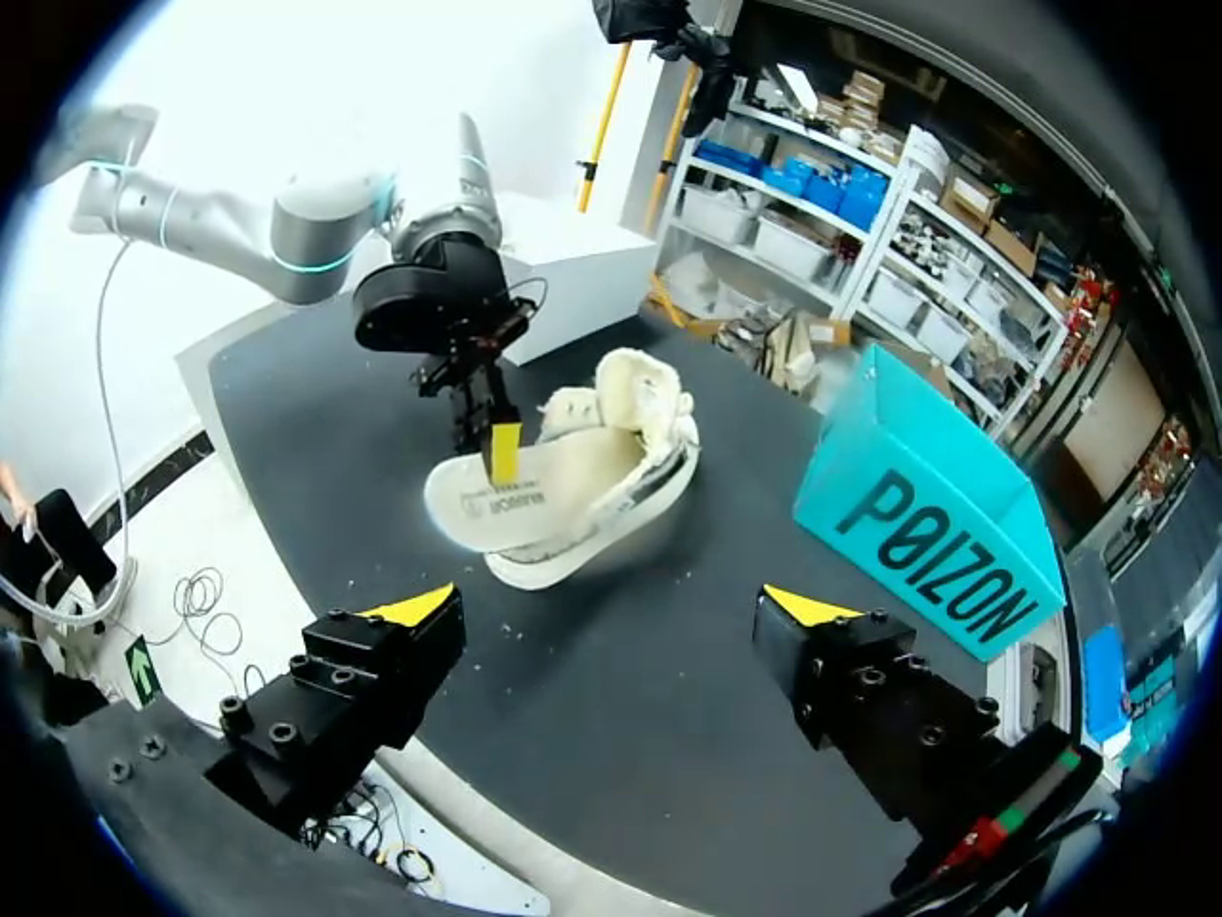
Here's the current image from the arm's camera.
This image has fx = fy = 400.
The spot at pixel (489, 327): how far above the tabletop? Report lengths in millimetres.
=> Around 164 mm
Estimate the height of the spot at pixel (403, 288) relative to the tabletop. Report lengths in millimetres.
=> Around 197 mm
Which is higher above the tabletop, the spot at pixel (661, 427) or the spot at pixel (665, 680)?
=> The spot at pixel (661, 427)
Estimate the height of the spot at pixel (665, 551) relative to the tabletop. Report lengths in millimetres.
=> Around 0 mm
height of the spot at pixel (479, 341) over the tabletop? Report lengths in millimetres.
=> Around 156 mm
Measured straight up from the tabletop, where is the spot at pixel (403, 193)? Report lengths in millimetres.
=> Around 237 mm
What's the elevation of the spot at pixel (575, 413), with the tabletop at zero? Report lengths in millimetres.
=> Around 90 mm
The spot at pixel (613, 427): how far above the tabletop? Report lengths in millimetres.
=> Around 72 mm
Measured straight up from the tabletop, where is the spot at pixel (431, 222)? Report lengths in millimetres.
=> Around 220 mm
